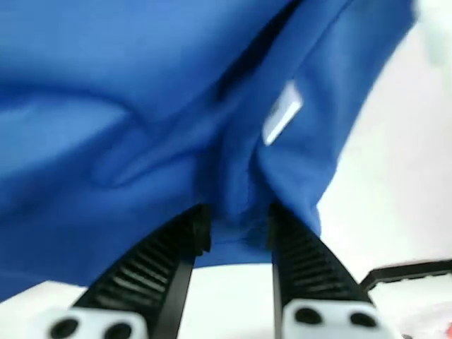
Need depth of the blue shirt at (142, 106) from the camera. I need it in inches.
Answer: about 4.6 inches
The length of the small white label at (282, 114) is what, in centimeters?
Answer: about 2.4 centimeters
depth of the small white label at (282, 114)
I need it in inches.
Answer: about 4.8 inches
